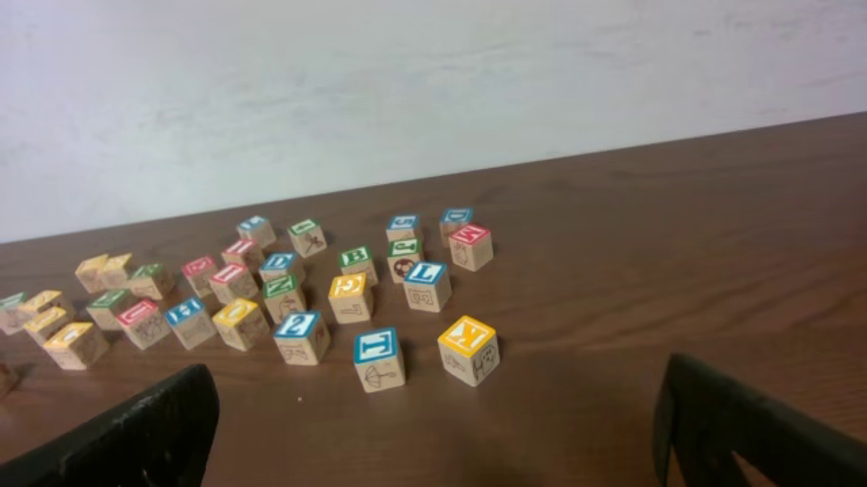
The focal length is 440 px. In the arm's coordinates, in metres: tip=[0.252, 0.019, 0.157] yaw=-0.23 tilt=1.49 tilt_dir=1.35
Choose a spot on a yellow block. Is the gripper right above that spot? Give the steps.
Yellow block: pixel (468, 333)
Where the gripper would land: below the picture
Offset right in the picture ~ 0.002 m
Offset up in the picture ~ 0.168 m
Picture right, in the arm's axes = (cos(yaw), sin(yaw)) = (cos(-0.23), sin(-0.23)) = (0.974, -0.228)
Picture up, in the arm's axes = (-sin(yaw), cos(yaw)) = (0.228, 0.974)
Move = offset right * picture right + offset up * picture up = 0.002 * (0.974, -0.228) + 0.168 * (0.228, 0.974) = (0.040, 0.163) m
Target = tip + move = (0.252, 0.019) + (0.040, 0.163) = (0.292, 0.182) m
Distance to move = sqrt(0.040**2 + 0.163**2) = 0.168 m
Lined up (within 0.02 m)? 0.168 >= 0.02, so no
